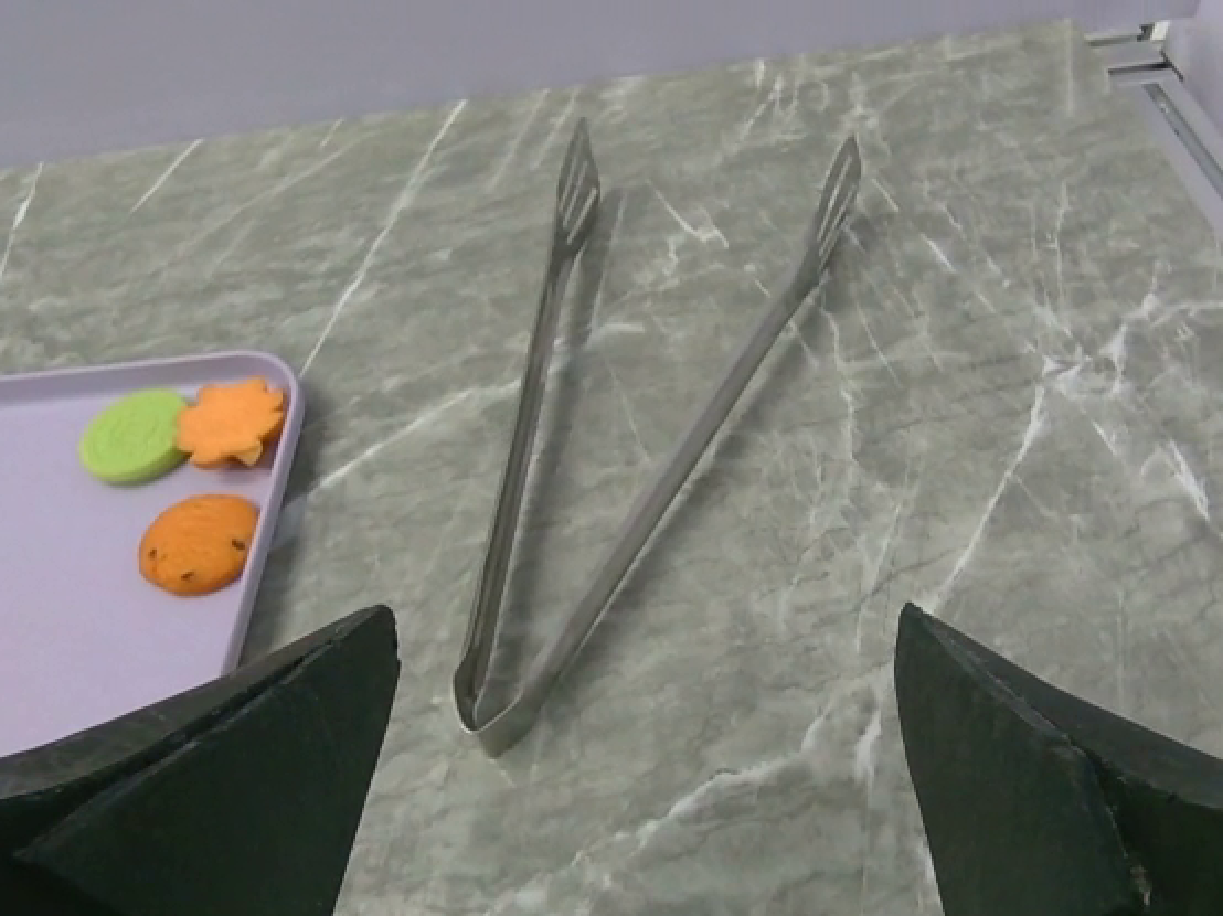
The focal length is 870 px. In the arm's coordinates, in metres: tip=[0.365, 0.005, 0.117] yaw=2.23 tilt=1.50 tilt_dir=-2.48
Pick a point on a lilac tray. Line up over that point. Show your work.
Lilac tray: at (62, 641)
Where the gripper would land: (703, 825)
Error right in the picture ~ -0.216 m
Error up in the picture ~ 0.065 m
Picture right, in the arm's axes = (cos(yaw), sin(yaw)) = (cos(2.23), sin(2.23)) = (-0.612, 0.790)
Picture up, in the arm's axes = (-sin(yaw), cos(yaw)) = (-0.790, -0.612)
Move = error right * picture right + error up * picture up = -0.216 * (-0.612, 0.790) + 0.065 * (-0.790, -0.612) = (0.081, -0.210) m
Goal = tip + move = (0.365, 0.005) + (0.081, -0.210) = (0.446, -0.205) m
Length of the move = sqrt(0.081**2 + (-0.210)**2) = 0.225 m
Lined up before moving (within 0.02 m)? 0.225 >= 0.02, so no
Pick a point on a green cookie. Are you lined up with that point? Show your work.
Green cookie: at (126, 446)
Where the gripper would land: (703, 825)
Error right in the picture ~ -0.218 m
Error up in the picture ~ 0.143 m
Picture right, in the arm's axes = (cos(yaw), sin(yaw)) = (cos(2.23), sin(2.23)) = (-0.612, 0.790)
Picture up, in the arm's axes = (-sin(yaw), cos(yaw)) = (-0.790, -0.612)
Move = error right * picture right + error up * picture up = -0.218 * (-0.612, 0.790) + 0.143 * (-0.790, -0.612) = (0.020, -0.260) m
Goal = tip + move = (0.365, 0.005) + (0.020, -0.260) = (0.385, -0.255) m
Length of the move = sqrt(0.020**2 + (-0.260)**2) = 0.261 m
Lined up (within 0.02 m)? 0.261 >= 0.02, so no
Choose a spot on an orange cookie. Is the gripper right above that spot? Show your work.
Orange cookie: at (195, 550)
Where the gripper would land: (703, 825)
Error right in the picture ~ -0.173 m
Error up in the picture ~ 0.094 m
Picture right, in the arm's axes = (cos(yaw), sin(yaw)) = (cos(2.23), sin(2.23)) = (-0.612, 0.790)
Picture up, in the arm's axes = (-sin(yaw), cos(yaw)) = (-0.790, -0.612)
Move = error right * picture right + error up * picture up = -0.173 * (-0.612, 0.790) + 0.094 * (-0.790, -0.612) = (0.032, -0.194) m
Goal = tip + move = (0.365, 0.005) + (0.032, -0.194) = (0.397, -0.189) m
Length of the move = sqrt(0.032**2 + (-0.194)**2) = 0.197 m
Lined up (within 0.02 m)? 0.197 >= 0.02, so no
